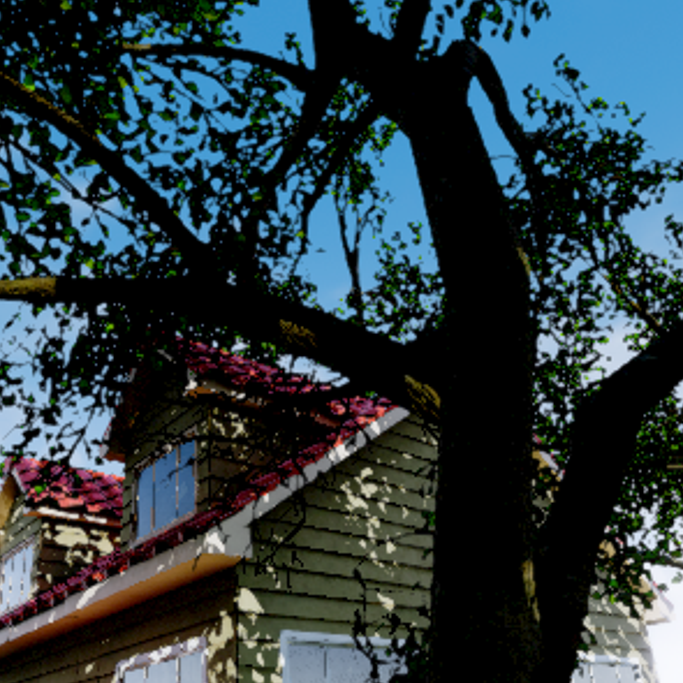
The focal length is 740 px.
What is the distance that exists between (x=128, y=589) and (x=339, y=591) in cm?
228

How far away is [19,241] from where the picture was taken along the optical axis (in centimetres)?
828

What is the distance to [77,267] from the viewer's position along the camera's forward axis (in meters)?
9.70

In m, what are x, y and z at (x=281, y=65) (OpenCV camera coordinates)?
(-0.56, -2.41, 7.03)

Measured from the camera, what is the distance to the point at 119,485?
13207mm

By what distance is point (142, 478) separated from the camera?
9.24 meters

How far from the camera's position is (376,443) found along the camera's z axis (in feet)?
30.4

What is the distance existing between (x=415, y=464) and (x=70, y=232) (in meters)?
5.14

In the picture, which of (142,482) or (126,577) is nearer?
(126,577)

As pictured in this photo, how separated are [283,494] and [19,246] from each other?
4042 millimetres

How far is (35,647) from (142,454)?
12.3 ft

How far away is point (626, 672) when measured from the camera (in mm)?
10913

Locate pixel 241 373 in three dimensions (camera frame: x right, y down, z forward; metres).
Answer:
(-1.20, 0.44, 8.81)

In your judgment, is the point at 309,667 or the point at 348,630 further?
the point at 348,630

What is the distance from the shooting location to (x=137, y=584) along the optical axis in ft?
24.5

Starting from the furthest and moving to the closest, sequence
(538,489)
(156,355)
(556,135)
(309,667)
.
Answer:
(556,135), (309,667), (156,355), (538,489)

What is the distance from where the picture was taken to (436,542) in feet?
8.27

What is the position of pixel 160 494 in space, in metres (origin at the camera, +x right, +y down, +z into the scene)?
(-2.20, 1.90, 8.74)

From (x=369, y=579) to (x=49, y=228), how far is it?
18.7 feet

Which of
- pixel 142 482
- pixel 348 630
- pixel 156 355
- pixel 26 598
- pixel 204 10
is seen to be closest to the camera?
pixel 156 355

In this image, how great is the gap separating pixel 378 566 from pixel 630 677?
5399 mm

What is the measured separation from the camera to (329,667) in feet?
24.0

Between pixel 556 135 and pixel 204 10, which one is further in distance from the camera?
pixel 556 135
